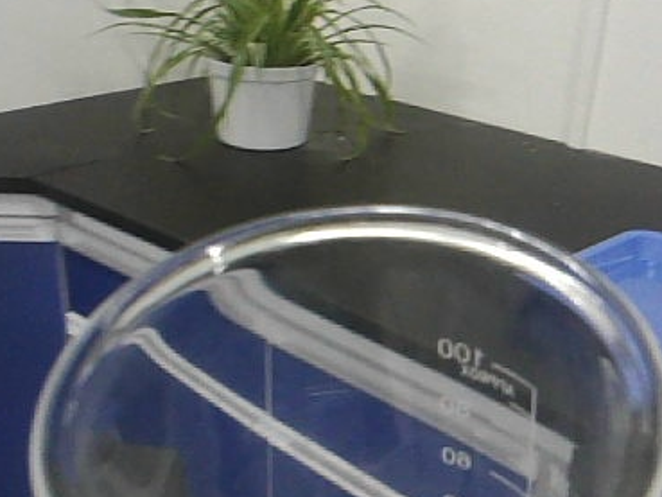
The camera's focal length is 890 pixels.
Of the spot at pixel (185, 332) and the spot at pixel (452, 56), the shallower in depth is the spot at pixel (185, 332).
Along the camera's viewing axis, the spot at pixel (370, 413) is 0.5 feet out.
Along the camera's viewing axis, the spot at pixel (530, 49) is 4.9 feet out.
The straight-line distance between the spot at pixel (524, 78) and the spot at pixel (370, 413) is 4.8 feet.
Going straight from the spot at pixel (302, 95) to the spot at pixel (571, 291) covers 4.2 feet.
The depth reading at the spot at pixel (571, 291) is 0.4 feet.
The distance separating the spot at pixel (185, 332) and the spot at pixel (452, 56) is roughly 5.1 feet.
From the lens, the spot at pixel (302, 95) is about 4.5 feet away.
